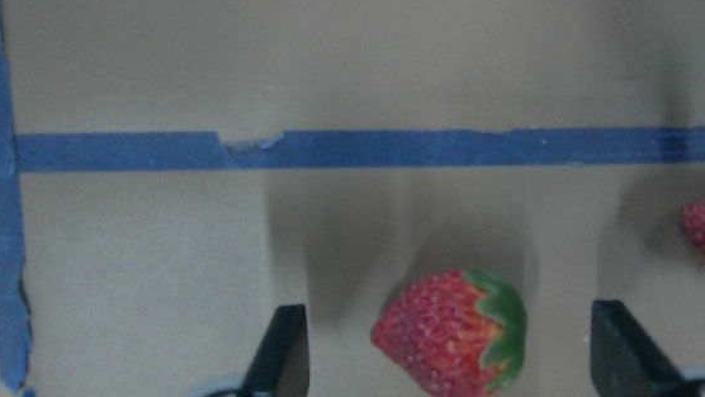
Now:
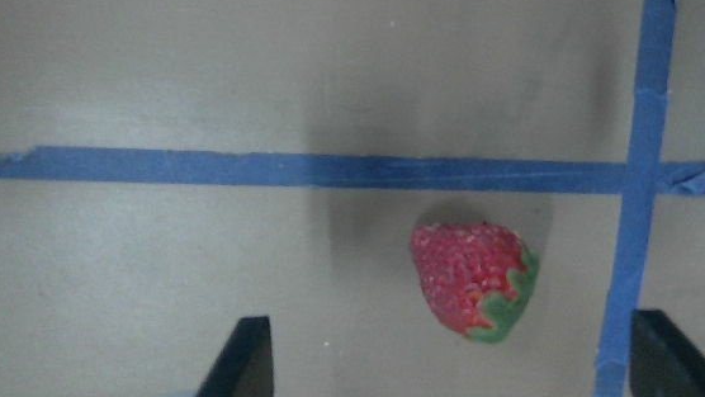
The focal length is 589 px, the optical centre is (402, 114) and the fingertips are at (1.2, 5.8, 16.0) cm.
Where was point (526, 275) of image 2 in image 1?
out of view
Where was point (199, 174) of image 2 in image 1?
[457, 155]
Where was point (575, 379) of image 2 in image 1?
out of view
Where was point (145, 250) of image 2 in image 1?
[399, 241]
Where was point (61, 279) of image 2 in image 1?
[309, 272]
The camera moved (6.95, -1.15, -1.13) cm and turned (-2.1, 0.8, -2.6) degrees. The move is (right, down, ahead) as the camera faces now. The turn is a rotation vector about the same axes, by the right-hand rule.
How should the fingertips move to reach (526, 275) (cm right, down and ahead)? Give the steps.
Same point in image 1: out of view, so can't triangulate
Depth by eye ≈ 15.3 cm
Right of the camera = (x - centre x) · depth / focal length = (526 - 402) · 15.3 / 589 = 3.2 cm
Down from the camera = (y - centre y) · depth / focal length = (275 - 114) · 15.3 / 589 = 4.2 cm
From the fingertips = (right, down, depth) - fingertips = (3.2, 4.2, 15.3) - (1.2, 5.8, 16.0) = (2.0, -1.6, -0.7) cm
Between the fingers? maybe
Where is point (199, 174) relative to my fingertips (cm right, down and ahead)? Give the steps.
Same point in image 1: (457, 155)
Lens distortion: small
Corrected for the turn = (457, 155) rotated by (2.1, -0.8, 2.6) degrees = (447, 136)
Shift in x = 447 - 199 = 248 px
Pixels from centre = 447 - 402 = 45 px
Depth = (focal length · move right - pixels from centre · move ahead) / shift = (589 · 6.95 - 45 · (-1.13)) / 248 = (4093.55 - (-50.85)) / 248 = 4144.4 / 248 = 16.7 cm
Right of the camera = (x - centre x) · depth / focal length = (199 - 402) · 16.7 / 589 = -5.8 cm
Down from the camera = (y - centre y) · depth / focal length = (174 - 114) · 16.7 / 589 = 1.7 cm
From the fingertips = (right, down, depth) - fingertips = (-5.8, 1.7, 16.7) - (1.2, 5.8, 16.0) = (-7.0, -4.1, 0.7) cm
Between the fingers? no
